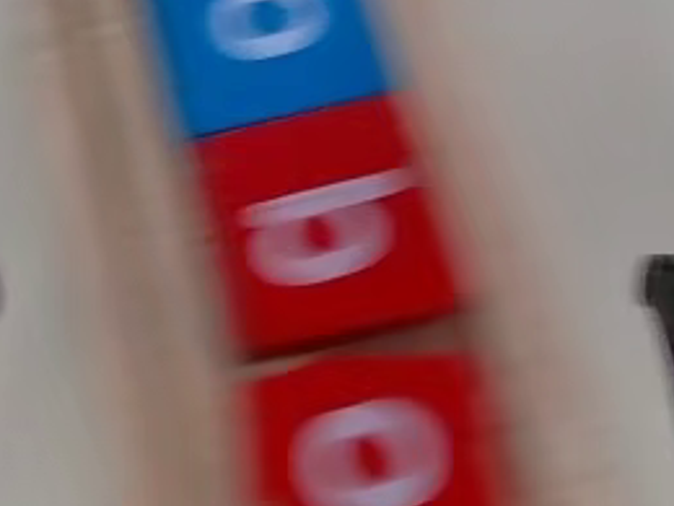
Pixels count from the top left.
Taking depth into account, what's the distance between point <174, 224> and point <260, 138>?

0.017 m

is point <467, 278> further away than 0.06 m from cam
(Y/N)

Y

what depth is point <55, 11> at

0.153 m

How far is point <174, 224> from me, looking through this camera?

0.137 m

What's the distance from my viewpoint to point <379, 76>?

0.136 m

